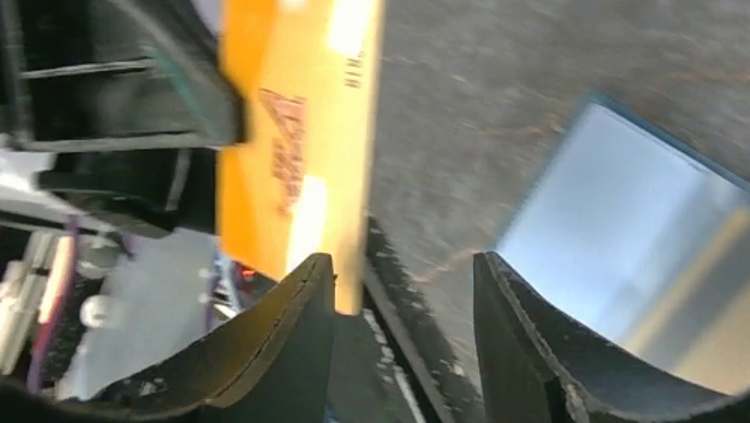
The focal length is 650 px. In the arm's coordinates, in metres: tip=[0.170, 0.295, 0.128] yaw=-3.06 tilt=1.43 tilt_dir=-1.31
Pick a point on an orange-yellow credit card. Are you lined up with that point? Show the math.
Orange-yellow credit card: pixel (302, 11)
Spot straight below the gripper: (665, 337)
Offset right in the picture ≈ 0.006 m (measured parallel to the ground, though from here the point appears left of the landing spot)
Offset up in the picture ≈ 0.051 m
Picture right, in the arm's axes = (cos(yaw), sin(yaw)) = (cos(-3.06), sin(-3.06)) = (-0.997, -0.082)
Picture up, in the arm's axes = (-sin(yaw), cos(yaw)) = (0.082, -0.997)
Move = offset right · picture right + offset up · picture up = 0.006 · (-0.997, -0.082) + 0.051 · (0.082, -0.997) = (-0.002, -0.051) m
Goal = tip + move = (0.170, 0.295) + (-0.002, -0.051) = (0.168, 0.244) m
Distance to move = √((-0.002)² + (-0.051)²) = 0.051 m
Lined up (within 0.02 m)? 0.051 ≥ 0.02, so no
